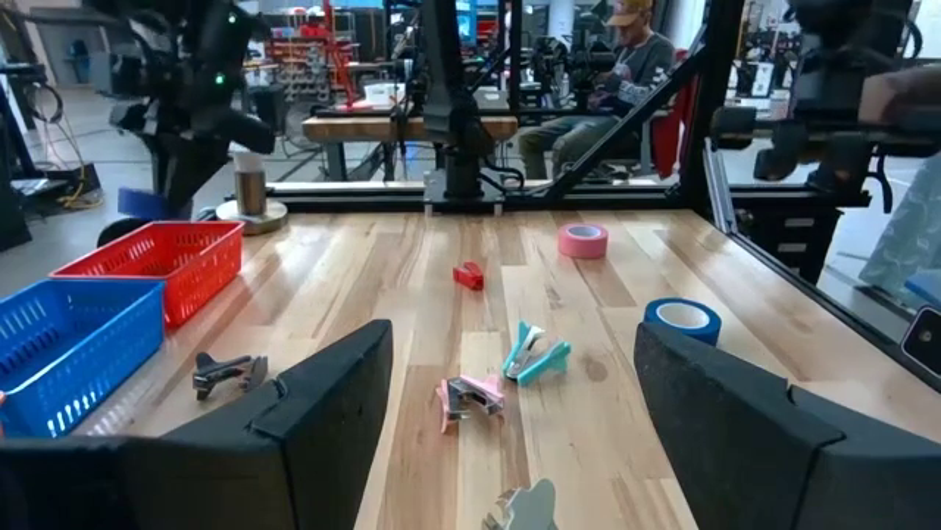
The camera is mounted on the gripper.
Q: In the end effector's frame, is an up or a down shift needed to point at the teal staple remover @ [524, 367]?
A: Down
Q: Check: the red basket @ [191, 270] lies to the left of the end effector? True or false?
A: True
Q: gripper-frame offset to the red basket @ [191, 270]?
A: 283 mm to the left, 100 mm down, 331 mm forward
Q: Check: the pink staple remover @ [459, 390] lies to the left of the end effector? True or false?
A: True
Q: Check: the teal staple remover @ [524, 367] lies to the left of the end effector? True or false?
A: False
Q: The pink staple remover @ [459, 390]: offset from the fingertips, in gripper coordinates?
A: 21 mm to the left, 145 mm down, 200 mm forward
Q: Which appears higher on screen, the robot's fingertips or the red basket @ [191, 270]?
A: The red basket @ [191, 270]
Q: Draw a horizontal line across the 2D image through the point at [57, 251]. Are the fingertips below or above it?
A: Below
